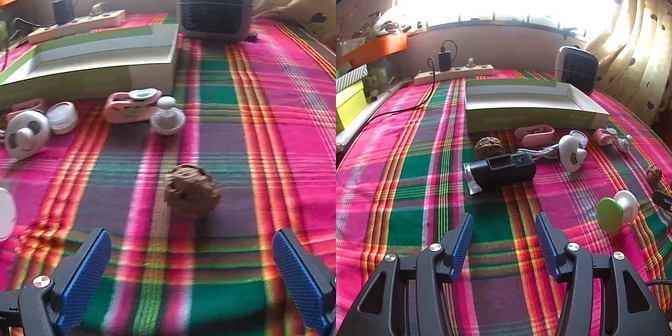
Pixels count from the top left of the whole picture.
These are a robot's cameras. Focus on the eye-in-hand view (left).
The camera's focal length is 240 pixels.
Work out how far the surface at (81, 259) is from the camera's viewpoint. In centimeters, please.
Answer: About 8.6 centimeters
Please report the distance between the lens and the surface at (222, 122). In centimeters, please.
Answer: About 19.8 centimeters
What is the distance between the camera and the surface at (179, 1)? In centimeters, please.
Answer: About 31.2 centimeters
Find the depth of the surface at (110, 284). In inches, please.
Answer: About 4.5 inches
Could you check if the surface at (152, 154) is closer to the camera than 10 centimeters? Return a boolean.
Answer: False
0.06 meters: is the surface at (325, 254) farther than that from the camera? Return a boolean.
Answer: True
